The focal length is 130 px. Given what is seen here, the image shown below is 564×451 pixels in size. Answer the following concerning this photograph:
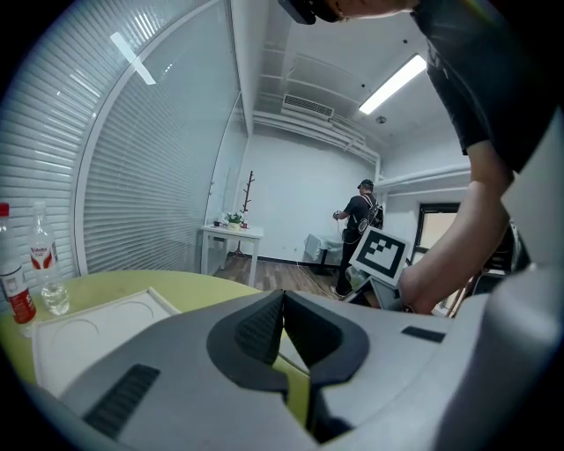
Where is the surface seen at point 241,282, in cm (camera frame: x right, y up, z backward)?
(-62.3, -86.4, -191.7)

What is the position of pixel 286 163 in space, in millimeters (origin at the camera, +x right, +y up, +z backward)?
(98, 1353, -2681)

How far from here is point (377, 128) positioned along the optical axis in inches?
87.17

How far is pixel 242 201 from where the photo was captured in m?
2.618

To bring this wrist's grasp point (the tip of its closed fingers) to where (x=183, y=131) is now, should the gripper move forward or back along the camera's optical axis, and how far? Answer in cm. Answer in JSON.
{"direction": "forward", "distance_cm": 51.1}

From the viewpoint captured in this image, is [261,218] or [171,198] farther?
[261,218]

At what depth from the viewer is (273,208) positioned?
2.760 meters

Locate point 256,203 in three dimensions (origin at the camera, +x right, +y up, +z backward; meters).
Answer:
(-0.542, 0.467, -2.685)

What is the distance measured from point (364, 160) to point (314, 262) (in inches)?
115.49

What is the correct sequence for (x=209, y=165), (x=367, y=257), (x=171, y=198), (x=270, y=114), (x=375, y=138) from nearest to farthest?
(x=367, y=257) < (x=171, y=198) < (x=209, y=165) < (x=270, y=114) < (x=375, y=138)

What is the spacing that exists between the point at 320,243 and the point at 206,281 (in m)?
2.172

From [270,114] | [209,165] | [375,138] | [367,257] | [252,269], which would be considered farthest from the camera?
[375,138]

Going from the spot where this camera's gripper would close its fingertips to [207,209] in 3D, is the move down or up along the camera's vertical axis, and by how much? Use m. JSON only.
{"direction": "up", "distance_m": 0.237}

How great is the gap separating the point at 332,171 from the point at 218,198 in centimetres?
253.3

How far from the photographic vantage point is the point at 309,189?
2831mm

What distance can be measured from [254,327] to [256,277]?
221.7 centimetres

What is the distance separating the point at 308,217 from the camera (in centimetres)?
291.2

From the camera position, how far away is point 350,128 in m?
2.315

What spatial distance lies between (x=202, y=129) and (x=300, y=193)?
7.383ft

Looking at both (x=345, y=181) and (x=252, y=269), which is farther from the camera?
(x=345, y=181)

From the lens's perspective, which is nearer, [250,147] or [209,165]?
[209,165]

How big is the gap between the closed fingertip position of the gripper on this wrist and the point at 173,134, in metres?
0.965

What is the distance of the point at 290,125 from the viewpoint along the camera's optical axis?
2237mm

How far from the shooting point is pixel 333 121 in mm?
2189

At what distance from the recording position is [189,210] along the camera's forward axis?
948 mm

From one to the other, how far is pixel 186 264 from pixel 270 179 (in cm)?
221.1

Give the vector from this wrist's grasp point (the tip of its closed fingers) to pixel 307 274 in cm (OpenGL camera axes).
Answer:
(52.8, -94.9, -254.5)
